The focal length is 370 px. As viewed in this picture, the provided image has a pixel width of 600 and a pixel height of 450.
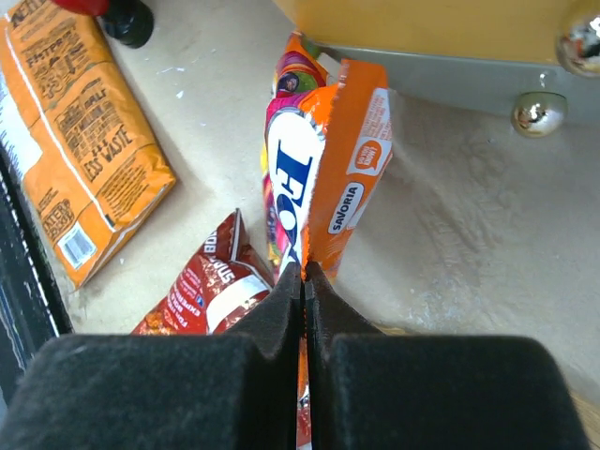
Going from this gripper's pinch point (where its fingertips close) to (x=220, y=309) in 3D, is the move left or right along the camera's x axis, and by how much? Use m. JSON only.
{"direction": "left", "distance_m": 0.055}

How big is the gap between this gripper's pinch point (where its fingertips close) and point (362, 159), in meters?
0.051

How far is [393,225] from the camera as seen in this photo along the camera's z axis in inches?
10.02

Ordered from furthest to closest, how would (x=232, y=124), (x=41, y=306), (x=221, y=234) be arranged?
(x=41, y=306) > (x=232, y=124) > (x=221, y=234)

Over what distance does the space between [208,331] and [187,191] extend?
4.97 inches

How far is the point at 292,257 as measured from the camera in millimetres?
143

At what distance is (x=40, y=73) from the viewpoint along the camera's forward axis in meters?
0.350

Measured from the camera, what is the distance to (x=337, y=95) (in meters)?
0.107

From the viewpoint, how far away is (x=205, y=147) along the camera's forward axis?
1.023 ft

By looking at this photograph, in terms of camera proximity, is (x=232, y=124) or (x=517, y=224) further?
(x=232, y=124)

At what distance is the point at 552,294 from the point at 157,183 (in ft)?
0.962

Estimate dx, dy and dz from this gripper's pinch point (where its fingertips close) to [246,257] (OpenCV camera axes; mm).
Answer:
(-44, 5, 126)

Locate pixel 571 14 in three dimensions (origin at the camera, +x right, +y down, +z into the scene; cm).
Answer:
(7.5, -6.1, 10.3)

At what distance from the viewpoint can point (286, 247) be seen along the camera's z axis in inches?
5.80

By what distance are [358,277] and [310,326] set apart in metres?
0.185

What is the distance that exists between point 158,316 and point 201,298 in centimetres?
6.0

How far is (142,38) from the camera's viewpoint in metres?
0.329

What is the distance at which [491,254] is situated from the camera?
0.761 feet

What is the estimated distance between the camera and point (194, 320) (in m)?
0.281

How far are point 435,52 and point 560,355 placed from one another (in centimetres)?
19.2

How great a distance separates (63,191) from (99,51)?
0.443 feet

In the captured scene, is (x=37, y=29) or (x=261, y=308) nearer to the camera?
(x=261, y=308)

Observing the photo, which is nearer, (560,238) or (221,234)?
(560,238)

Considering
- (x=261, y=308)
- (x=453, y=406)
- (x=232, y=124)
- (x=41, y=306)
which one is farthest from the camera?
(x=41, y=306)

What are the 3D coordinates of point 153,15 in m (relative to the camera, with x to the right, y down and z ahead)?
(-0.139, -0.195, 0.330)

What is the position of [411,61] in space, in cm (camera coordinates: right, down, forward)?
(4.7, -7.6, 16.4)

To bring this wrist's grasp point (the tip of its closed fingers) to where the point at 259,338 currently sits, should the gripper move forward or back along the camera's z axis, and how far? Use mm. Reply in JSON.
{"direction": "back", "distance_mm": 74}
